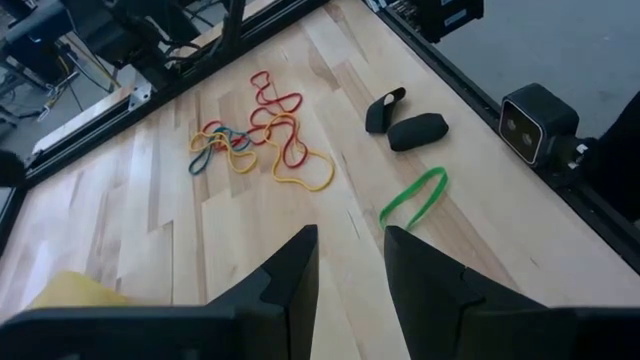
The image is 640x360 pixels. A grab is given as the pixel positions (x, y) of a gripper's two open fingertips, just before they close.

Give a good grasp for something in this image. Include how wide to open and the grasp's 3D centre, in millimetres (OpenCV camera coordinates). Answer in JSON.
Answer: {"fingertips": [[421, 108], [434, 157]], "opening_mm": 65, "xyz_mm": [102, -50, 316]}

